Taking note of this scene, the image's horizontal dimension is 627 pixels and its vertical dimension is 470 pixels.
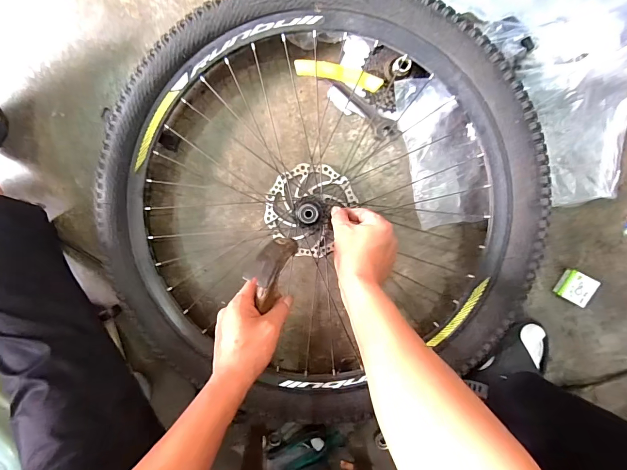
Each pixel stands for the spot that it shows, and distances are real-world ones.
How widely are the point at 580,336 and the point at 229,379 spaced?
584 millimetres

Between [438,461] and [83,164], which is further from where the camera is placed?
[83,164]

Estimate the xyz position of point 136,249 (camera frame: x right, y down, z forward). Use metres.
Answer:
(-0.280, 0.022, 0.548)

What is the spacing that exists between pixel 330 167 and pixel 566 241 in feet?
1.272

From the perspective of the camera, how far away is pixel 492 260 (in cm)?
53.5

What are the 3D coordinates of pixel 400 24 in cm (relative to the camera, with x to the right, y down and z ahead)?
(11.5, -28.2, 48.8)

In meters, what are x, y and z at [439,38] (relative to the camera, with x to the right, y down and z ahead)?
(0.164, -0.259, 0.484)

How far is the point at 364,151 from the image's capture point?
588 mm

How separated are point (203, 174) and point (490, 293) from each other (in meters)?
0.482

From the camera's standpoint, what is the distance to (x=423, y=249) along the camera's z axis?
0.604 metres

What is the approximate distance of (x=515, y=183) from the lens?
51.3 cm

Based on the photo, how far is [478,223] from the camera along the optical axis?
59.9cm

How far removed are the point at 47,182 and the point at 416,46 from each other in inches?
25.11

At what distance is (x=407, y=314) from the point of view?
60.9 cm

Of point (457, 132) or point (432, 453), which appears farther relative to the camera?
point (457, 132)

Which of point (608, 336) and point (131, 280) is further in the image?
point (608, 336)

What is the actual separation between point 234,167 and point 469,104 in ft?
1.191

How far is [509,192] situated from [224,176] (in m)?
0.432

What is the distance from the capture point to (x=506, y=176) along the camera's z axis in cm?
51.6

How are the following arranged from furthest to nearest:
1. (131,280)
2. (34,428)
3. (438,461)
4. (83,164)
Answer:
(83,164), (131,280), (34,428), (438,461)

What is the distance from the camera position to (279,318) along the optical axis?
1.413ft

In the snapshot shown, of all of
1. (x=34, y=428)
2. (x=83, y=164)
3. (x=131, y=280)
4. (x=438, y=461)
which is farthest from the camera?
(x=83, y=164)

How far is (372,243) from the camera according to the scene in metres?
0.439
